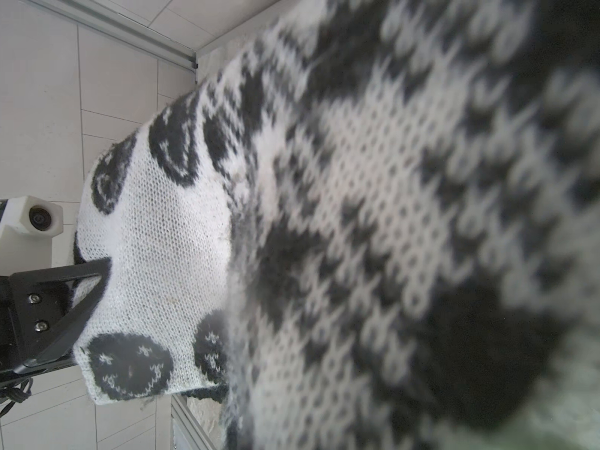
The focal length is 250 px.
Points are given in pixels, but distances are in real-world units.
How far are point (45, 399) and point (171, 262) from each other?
0.623m

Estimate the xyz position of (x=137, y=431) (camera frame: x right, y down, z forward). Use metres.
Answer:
(-0.424, 0.501, 0.632)

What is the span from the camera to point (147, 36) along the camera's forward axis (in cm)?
45.3

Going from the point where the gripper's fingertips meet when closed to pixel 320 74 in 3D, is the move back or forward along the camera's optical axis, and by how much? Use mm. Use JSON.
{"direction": "back", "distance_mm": 30}

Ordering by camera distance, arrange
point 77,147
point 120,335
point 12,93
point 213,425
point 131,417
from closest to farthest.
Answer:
point 120,335 → point 12,93 → point 77,147 → point 213,425 → point 131,417

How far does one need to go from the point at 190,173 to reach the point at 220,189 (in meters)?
0.024

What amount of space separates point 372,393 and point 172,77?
24.38 inches

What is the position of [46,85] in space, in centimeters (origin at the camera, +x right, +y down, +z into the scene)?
(-40.6, -20.8, 39.8)

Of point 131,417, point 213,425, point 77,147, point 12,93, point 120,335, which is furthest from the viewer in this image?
point 131,417

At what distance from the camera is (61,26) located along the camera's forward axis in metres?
0.397

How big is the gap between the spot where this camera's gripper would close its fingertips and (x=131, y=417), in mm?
782

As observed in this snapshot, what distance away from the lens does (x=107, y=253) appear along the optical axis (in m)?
0.174

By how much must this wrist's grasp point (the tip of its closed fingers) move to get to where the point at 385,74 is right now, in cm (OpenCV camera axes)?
(2.0, -8.3, -3.8)

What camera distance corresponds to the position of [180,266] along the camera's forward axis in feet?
0.479

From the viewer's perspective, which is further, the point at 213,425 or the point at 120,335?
the point at 213,425

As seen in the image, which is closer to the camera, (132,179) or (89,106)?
(132,179)

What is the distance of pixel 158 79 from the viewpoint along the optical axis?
503 millimetres

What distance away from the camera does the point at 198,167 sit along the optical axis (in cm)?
12.7

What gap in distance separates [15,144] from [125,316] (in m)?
0.446

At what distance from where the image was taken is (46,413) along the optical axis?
485 millimetres

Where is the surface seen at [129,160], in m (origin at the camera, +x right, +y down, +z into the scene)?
(-0.106, -0.037, 0.155)

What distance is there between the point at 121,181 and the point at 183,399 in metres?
0.674

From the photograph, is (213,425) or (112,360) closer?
(112,360)

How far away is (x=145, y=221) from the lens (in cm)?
15.1

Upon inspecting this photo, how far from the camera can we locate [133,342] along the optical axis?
149 mm

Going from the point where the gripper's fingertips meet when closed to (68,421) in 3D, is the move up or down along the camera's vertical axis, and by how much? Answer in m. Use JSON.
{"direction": "down", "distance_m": 0.339}

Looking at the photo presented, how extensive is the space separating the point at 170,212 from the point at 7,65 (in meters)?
0.467
